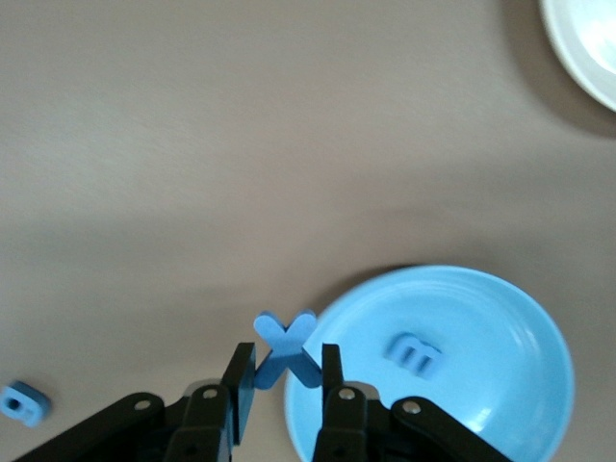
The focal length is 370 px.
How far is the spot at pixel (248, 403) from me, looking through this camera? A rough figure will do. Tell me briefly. Around 0.15 meters.
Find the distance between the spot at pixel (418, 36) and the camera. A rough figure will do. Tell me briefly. Estimated at 0.24 meters.
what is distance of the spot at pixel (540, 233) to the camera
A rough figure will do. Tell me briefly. It's about 0.26 meters away.
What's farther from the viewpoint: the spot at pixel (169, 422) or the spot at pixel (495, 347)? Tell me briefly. Looks like the spot at pixel (495, 347).
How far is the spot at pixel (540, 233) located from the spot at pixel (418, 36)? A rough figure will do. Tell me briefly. About 0.16 meters apart.
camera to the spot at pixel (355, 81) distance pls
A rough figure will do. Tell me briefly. Roughly 0.24 meters.
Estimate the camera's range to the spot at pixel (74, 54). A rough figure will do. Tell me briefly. I'd estimate 0.24 meters.
